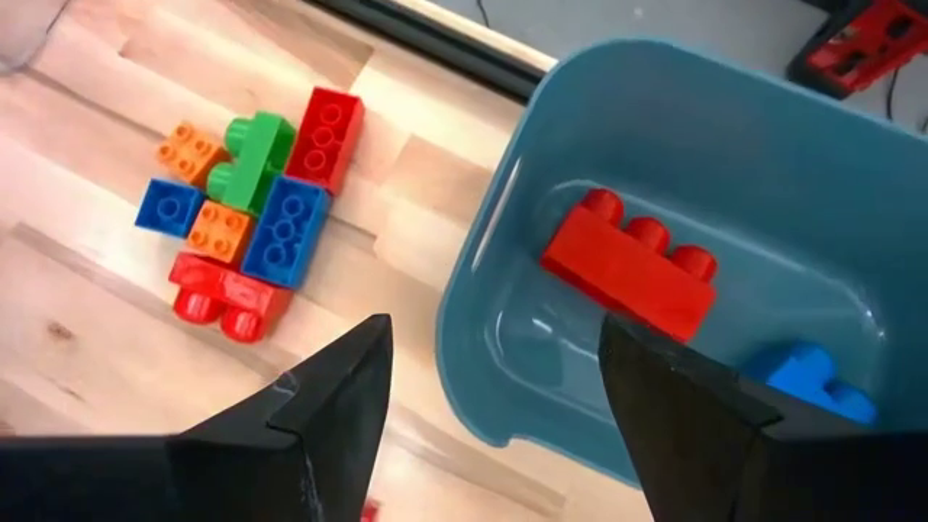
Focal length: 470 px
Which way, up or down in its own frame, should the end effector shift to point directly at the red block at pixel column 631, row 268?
Down.
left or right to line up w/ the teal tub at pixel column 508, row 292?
Right.
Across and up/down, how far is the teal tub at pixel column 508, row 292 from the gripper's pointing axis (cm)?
Right: 1.8 centimeters and down: 7.1 centimeters.
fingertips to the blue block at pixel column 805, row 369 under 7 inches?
No.
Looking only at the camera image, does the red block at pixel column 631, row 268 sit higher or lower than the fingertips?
Higher.
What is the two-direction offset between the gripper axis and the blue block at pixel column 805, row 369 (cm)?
Right: 18.4 centimeters and down: 9.7 centimeters.
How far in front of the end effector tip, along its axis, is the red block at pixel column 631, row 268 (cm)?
15.4 centimeters.
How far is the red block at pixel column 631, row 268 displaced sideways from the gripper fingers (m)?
Right: 0.086 meters.
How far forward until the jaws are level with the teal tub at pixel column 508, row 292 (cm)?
17.8 centimeters.
